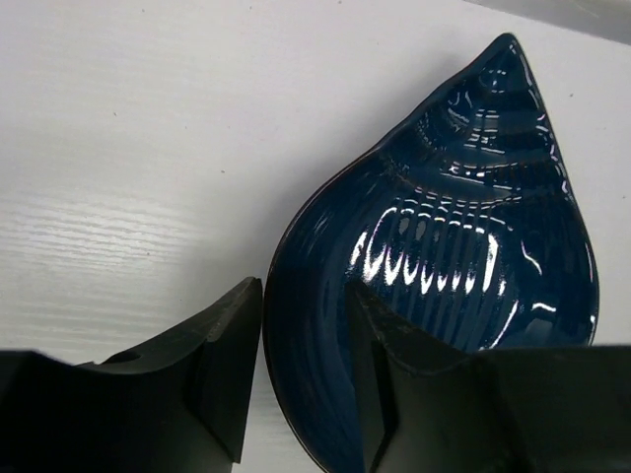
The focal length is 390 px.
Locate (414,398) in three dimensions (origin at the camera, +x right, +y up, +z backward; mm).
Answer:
(13, -22, -54)

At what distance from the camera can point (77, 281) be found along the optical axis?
156 mm

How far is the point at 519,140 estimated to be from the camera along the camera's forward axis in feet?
0.563

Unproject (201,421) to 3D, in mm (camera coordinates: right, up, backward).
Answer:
(-24, -37, -78)

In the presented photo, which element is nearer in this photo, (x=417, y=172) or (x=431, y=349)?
(x=431, y=349)

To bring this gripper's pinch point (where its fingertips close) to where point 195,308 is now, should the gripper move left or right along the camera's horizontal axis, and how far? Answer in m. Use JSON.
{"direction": "left", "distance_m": 0.047}

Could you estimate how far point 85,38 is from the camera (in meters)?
0.156

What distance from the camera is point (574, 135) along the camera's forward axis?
20.6 cm

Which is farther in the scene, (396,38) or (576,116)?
(576,116)

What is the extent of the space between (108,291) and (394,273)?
12.0 cm

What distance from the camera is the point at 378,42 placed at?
183 mm

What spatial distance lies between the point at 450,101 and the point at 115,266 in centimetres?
15.6

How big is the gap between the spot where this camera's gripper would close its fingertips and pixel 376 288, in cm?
3.4

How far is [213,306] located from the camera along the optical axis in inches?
4.37

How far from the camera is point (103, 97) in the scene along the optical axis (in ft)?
0.516

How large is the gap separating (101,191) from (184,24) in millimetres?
80

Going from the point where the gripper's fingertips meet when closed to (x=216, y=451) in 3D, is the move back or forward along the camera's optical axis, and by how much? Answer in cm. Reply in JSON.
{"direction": "back", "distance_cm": 6.0}

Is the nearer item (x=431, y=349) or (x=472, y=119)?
(x=431, y=349)

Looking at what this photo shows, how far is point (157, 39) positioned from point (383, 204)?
0.388 ft

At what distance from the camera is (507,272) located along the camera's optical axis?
176mm

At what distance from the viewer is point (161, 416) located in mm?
59

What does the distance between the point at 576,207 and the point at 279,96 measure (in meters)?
0.149

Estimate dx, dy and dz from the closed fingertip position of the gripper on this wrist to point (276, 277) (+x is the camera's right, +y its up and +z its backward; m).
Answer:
(-0.011, 0.002, -0.003)

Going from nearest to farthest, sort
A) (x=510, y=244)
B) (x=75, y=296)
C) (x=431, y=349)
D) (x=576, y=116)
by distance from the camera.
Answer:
(x=431, y=349)
(x=75, y=296)
(x=510, y=244)
(x=576, y=116)

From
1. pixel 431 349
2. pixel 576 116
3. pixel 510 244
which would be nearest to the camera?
pixel 431 349

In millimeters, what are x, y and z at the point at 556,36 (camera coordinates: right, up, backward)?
(128, 111, -205)

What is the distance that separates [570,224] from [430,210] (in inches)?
2.78
